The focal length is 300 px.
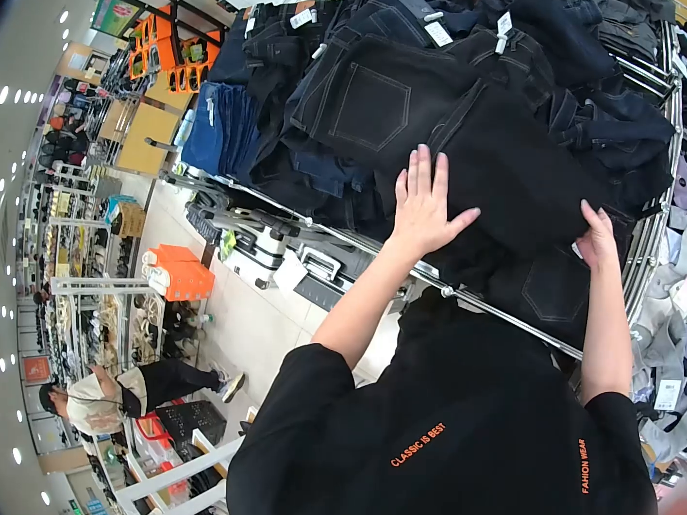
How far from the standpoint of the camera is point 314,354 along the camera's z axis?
39.7cm

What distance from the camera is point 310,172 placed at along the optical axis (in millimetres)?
790

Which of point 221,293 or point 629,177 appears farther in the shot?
point 221,293

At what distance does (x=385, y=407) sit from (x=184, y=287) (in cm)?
215.3

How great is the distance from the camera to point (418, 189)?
457 millimetres

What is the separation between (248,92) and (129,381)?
176.3 centimetres

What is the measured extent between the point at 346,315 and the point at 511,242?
1.186 ft

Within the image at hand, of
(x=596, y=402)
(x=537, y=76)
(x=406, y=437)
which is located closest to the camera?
(x=406, y=437)

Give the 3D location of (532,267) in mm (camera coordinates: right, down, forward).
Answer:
(388, 18, 532)

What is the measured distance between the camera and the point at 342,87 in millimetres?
519

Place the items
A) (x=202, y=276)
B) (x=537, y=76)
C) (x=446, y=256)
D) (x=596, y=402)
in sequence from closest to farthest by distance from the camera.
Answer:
(x=596, y=402)
(x=537, y=76)
(x=446, y=256)
(x=202, y=276)

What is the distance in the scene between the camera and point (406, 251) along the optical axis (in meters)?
0.438

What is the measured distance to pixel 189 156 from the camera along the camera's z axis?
100.5cm

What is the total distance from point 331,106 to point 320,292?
2.145 feet

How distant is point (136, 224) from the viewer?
3.089 meters

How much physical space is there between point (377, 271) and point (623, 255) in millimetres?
548

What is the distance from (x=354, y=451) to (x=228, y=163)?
1009 mm

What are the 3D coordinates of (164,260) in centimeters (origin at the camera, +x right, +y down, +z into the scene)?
(-150.7, 1.0, 218.6)

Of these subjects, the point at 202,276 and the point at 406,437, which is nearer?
the point at 406,437

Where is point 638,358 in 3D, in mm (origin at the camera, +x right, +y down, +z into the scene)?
(669, 231, 401)

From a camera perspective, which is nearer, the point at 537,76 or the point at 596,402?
the point at 596,402

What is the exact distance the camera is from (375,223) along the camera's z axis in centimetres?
75.9

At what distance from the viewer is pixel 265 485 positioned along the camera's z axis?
0.168 meters
